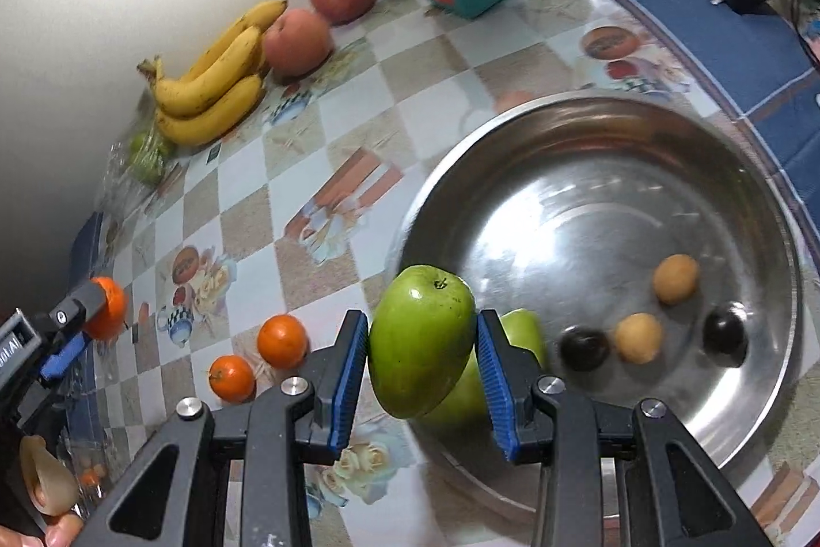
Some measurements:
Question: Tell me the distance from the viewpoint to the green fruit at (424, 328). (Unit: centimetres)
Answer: 10.3 centimetres

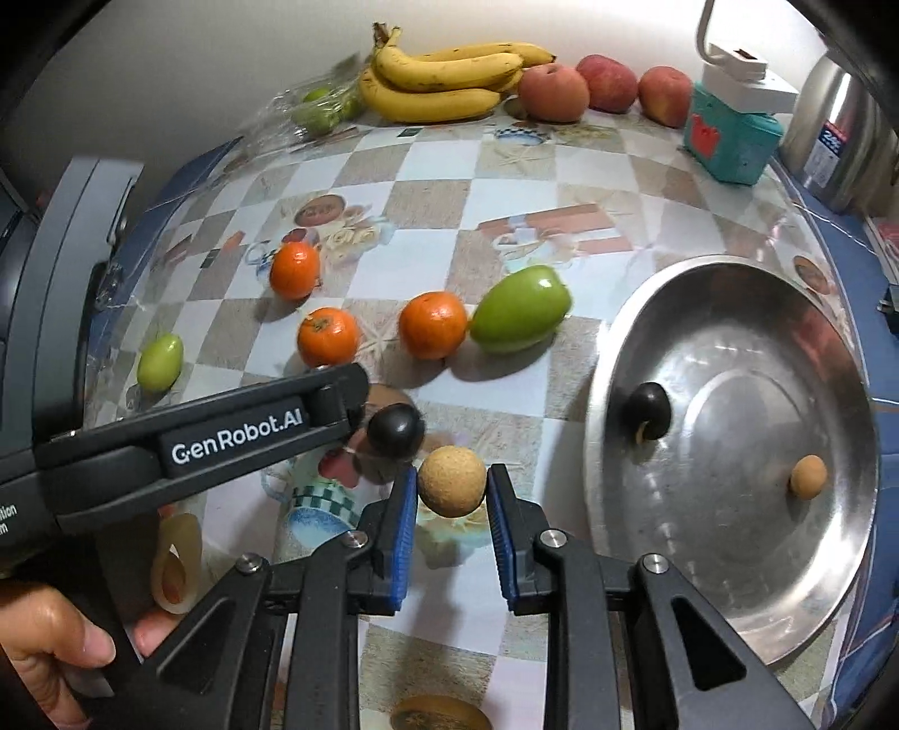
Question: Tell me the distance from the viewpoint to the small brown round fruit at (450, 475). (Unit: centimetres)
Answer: 11.7 centimetres

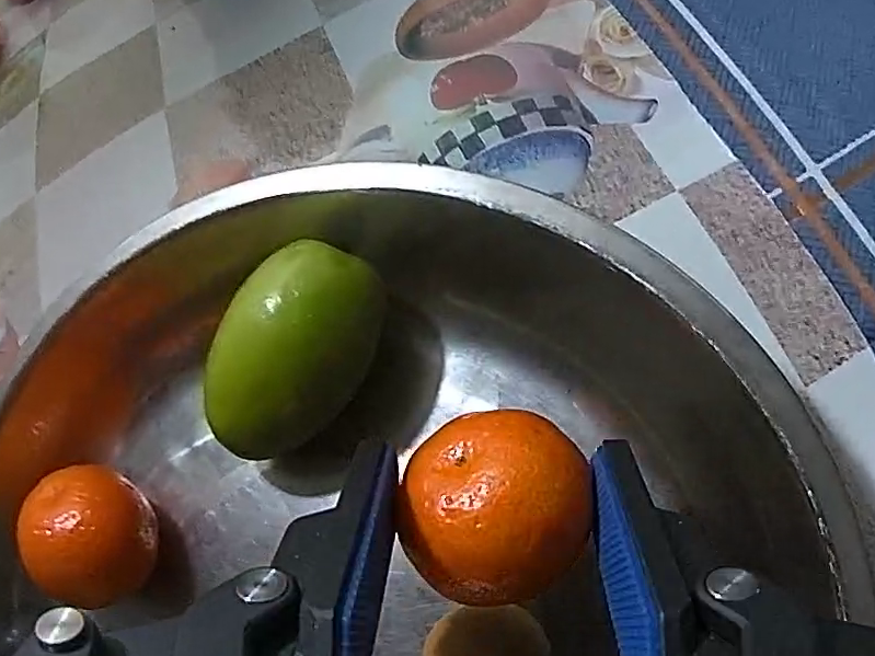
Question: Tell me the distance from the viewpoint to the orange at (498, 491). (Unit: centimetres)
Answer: 10.9 centimetres

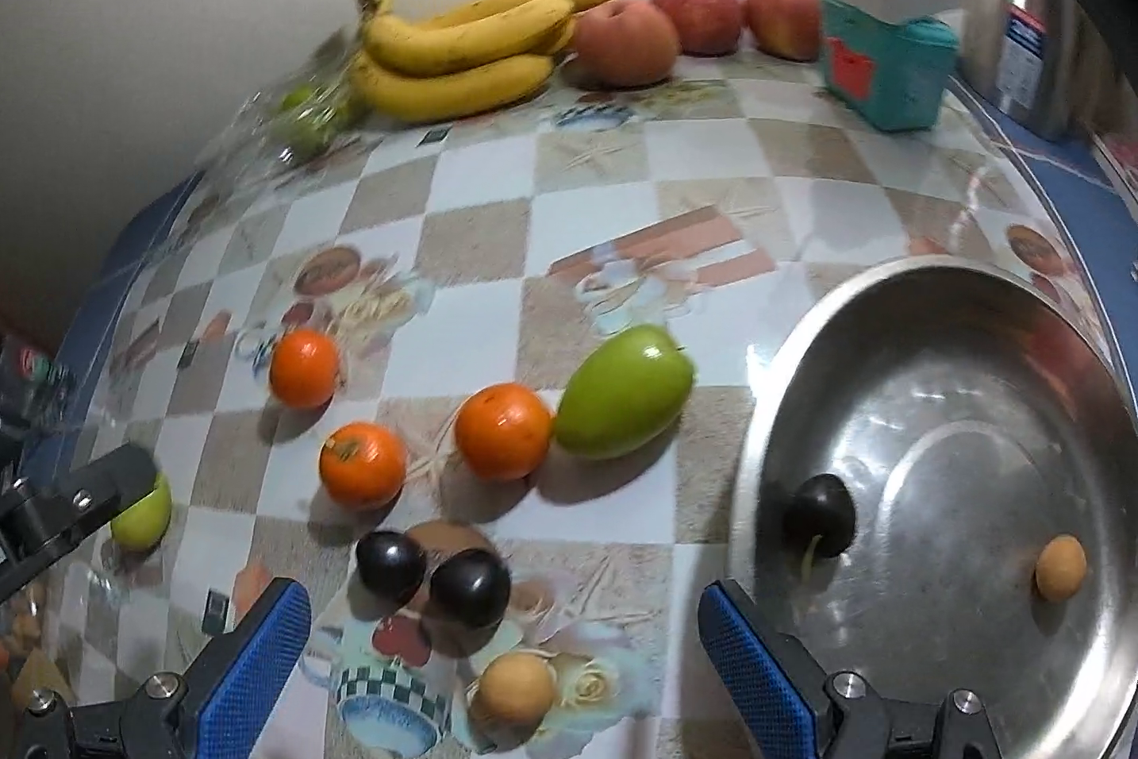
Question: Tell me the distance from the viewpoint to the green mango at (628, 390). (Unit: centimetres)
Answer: 15.5 centimetres

